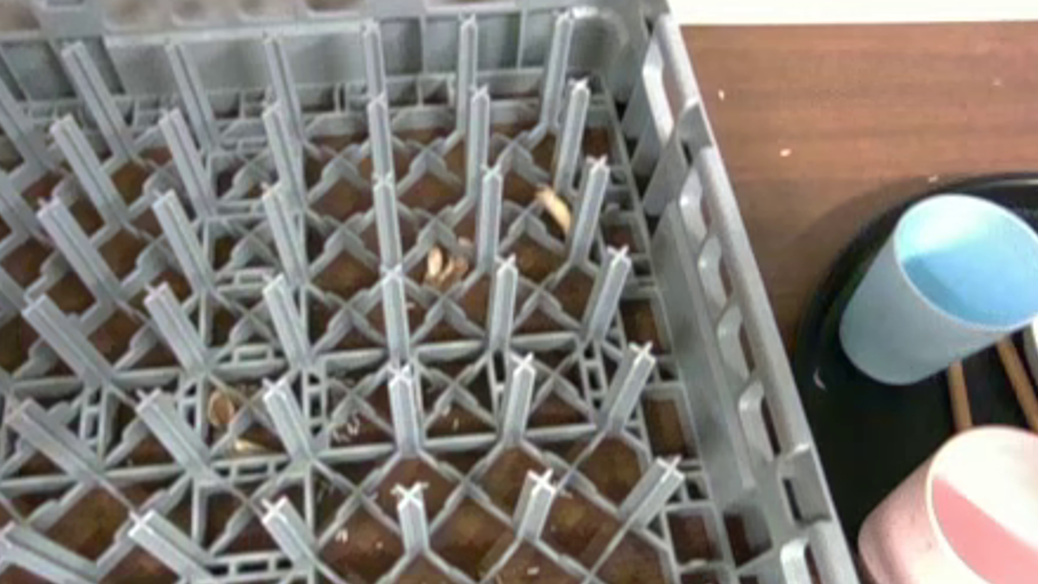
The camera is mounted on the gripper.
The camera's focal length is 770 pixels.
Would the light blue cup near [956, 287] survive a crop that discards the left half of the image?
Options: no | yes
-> yes
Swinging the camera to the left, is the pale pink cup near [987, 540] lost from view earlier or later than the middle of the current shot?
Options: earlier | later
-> earlier
